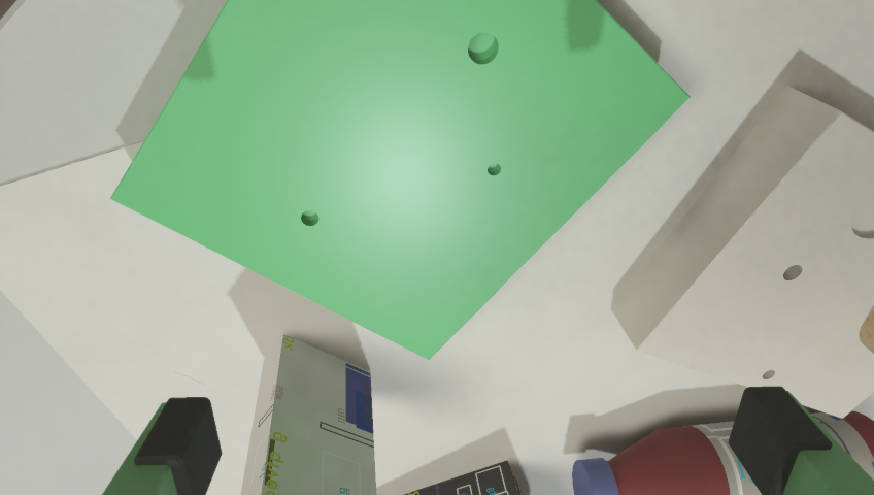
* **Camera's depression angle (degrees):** 56
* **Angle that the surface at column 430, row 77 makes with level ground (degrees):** 0
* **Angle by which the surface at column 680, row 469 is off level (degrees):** 70
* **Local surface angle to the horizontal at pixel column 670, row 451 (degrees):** 87
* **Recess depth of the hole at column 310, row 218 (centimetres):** 0.4
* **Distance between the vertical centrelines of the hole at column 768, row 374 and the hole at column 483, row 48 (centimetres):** 20.4
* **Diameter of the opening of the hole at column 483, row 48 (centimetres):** 0.9
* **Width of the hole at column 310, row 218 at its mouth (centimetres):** 0.6
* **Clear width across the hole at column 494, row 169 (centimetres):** 0.5
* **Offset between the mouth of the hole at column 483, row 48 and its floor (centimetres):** 0.5
